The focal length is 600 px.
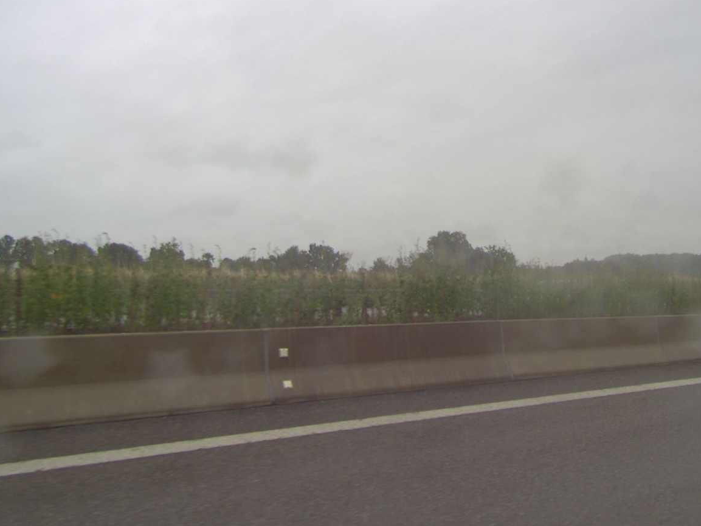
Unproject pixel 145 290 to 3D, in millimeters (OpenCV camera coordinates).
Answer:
(-2181, 288, 6527)

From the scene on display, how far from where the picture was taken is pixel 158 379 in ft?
20.3

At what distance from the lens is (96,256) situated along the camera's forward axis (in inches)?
279

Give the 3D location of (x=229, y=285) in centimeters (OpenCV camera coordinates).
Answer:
(-138, 25, 698)

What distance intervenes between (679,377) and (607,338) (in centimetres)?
137

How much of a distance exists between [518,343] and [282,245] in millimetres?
3644

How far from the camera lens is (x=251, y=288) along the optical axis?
7268 mm

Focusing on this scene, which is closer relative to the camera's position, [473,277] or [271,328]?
[271,328]

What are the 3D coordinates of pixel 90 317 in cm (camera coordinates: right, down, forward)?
(-289, 59, 686)

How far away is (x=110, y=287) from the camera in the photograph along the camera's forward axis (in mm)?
7117

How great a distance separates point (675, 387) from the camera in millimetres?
7652

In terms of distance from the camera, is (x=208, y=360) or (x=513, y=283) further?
(x=513, y=283)

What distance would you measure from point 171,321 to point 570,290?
628cm

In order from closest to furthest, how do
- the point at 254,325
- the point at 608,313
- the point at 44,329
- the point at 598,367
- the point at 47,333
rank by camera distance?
the point at 47,333
the point at 44,329
the point at 254,325
the point at 598,367
the point at 608,313

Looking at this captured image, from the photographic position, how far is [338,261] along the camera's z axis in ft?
27.3

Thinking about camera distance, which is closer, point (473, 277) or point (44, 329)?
point (44, 329)

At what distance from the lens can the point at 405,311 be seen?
8046 millimetres

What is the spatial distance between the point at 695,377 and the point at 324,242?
5.57 meters

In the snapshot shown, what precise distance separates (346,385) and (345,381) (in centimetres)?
5

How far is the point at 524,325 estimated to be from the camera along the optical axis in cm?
865

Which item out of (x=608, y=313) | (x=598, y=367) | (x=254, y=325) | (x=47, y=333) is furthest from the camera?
(x=608, y=313)

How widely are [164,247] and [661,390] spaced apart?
21.2ft

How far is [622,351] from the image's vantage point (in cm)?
942
